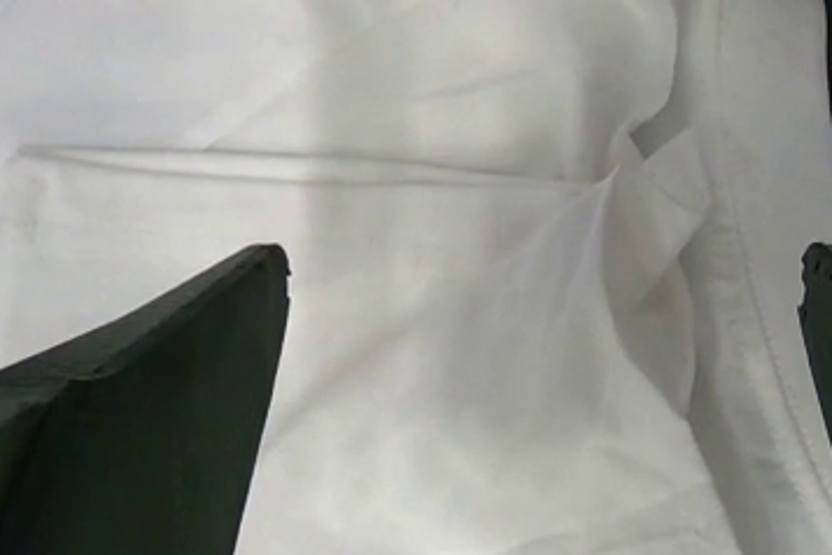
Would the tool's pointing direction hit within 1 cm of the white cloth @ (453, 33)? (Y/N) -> N.
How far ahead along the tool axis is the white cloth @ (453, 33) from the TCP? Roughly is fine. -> 8 cm.
